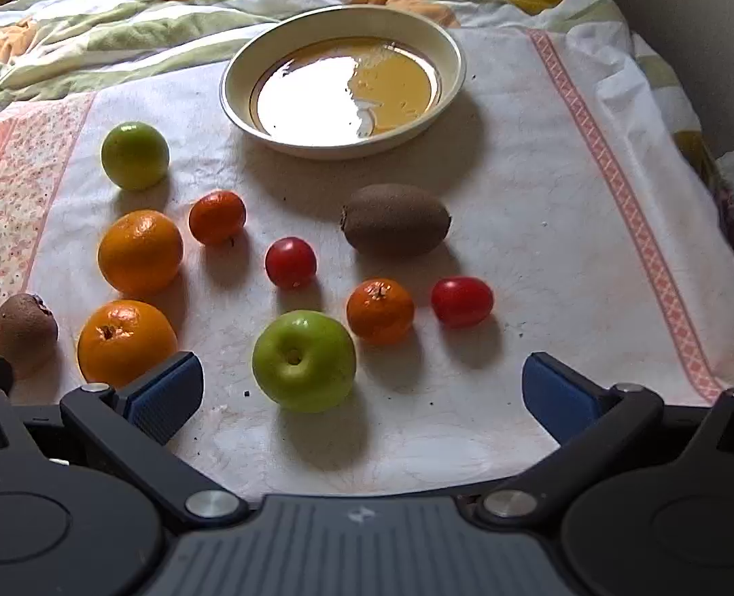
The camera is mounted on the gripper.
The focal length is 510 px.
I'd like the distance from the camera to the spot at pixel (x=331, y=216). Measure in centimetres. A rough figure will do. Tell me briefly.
Around 34 cm.
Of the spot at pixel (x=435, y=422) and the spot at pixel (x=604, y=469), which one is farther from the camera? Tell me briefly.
Farther: the spot at pixel (x=435, y=422)
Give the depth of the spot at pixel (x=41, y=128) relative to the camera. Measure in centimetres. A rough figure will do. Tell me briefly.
It's about 43 cm away.
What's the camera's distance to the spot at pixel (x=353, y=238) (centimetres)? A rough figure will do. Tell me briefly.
Depth: 31 cm.
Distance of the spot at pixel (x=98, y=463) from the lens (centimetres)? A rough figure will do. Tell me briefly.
7 cm, roughly.
